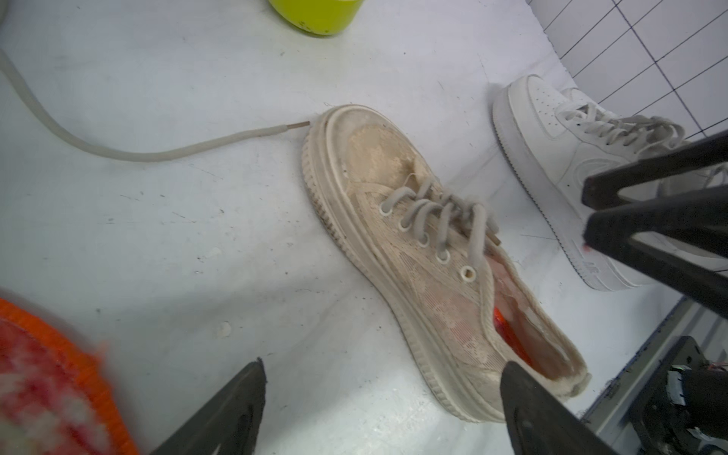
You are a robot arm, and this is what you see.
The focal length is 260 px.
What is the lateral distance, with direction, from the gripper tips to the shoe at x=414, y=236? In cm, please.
2.4 centimetres to the right.
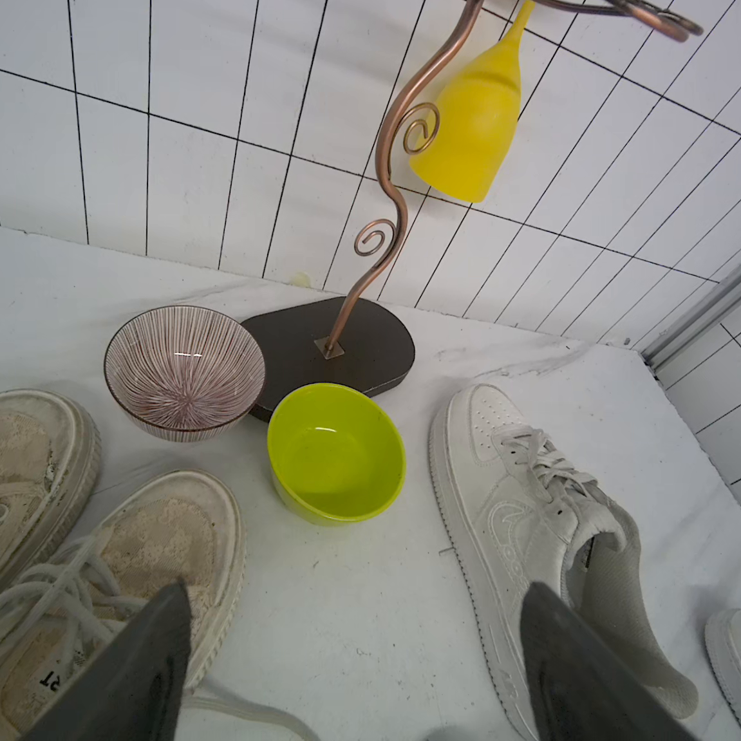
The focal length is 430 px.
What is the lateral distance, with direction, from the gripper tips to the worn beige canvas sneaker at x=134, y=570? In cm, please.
11.5 centimetres to the left.
